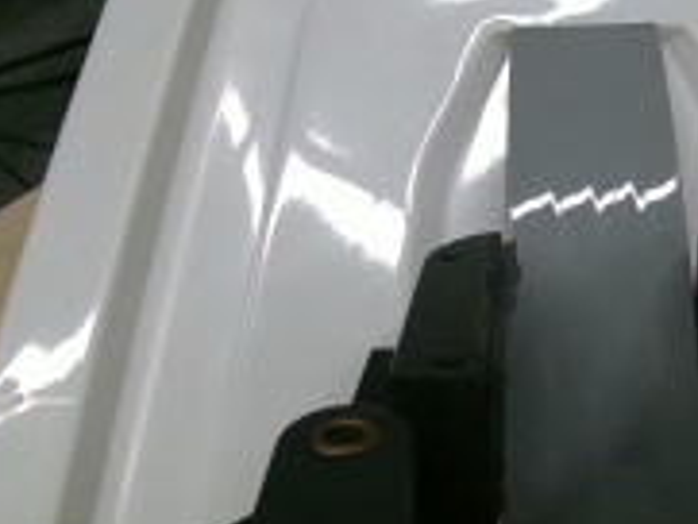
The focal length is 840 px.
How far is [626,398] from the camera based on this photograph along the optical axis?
3.69 inches

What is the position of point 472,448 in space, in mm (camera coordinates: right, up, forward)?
(11, -17, 76)

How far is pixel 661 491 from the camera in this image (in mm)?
88

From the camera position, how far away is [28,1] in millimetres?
1757

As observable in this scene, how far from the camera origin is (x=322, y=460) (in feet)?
0.23

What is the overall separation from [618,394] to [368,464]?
4.0cm

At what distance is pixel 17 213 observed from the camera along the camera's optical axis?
1.507ft

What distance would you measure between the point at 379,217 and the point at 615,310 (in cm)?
7.2

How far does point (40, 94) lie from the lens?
158.7cm

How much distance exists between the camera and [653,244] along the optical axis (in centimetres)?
10.6

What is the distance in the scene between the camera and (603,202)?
0.11m

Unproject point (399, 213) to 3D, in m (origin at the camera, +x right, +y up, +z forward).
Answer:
(0.010, 0.009, 0.166)

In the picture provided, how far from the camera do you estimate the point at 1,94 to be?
161.6 cm

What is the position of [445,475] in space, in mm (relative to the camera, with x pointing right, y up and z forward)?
(9, -20, 77)
